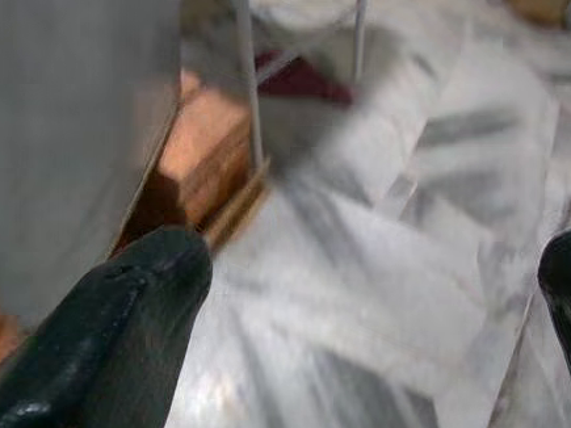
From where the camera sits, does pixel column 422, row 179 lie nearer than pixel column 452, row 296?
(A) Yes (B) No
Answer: B
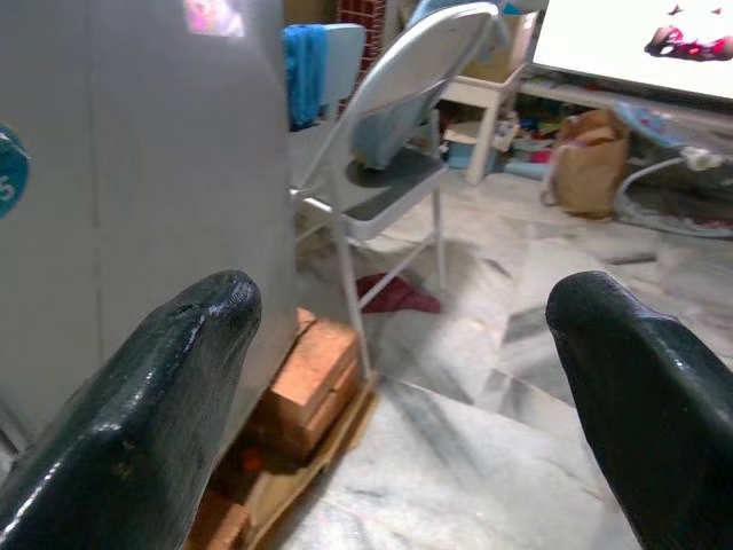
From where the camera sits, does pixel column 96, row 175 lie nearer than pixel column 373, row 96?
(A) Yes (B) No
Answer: A
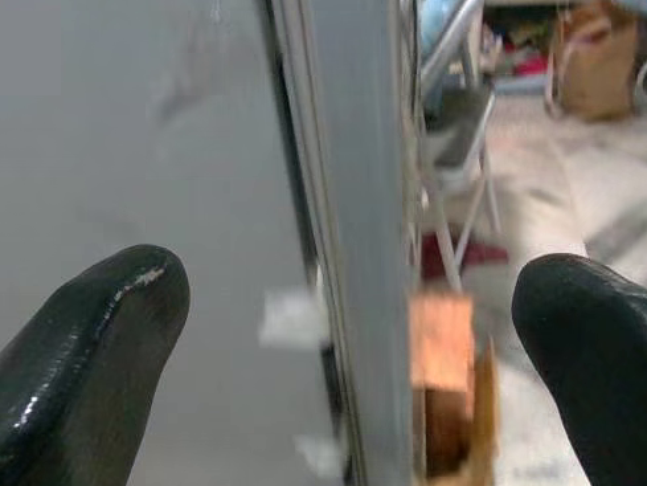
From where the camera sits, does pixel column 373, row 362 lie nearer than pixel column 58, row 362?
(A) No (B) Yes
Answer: A
